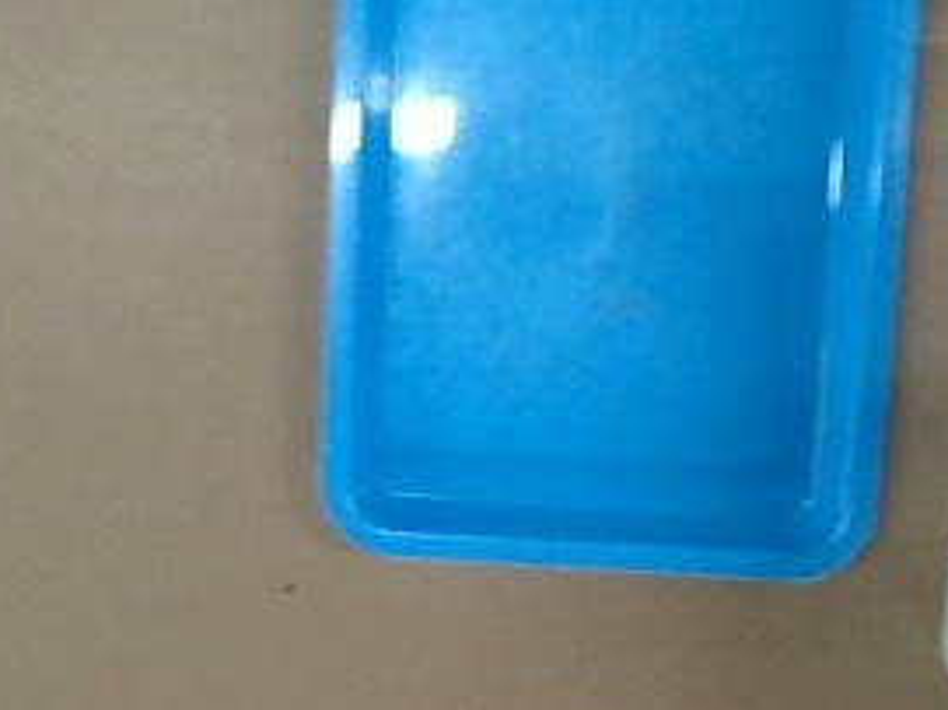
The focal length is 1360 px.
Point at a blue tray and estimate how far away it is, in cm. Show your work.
Pixel: (617, 134)
Edges: (329, 190), (895, 224)
Apparent size = √((895 − 329)² + (224 − 190)²) = 567 px
Actual size ≈ 26.6 cm
Distance from the camera = focal length × actual size ÷ apparent size = 1360 × 26.6 ÷ 567 = 63.8 cm
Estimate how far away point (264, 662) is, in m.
0.70
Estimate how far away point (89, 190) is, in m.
0.67
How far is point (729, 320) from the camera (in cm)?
66.3
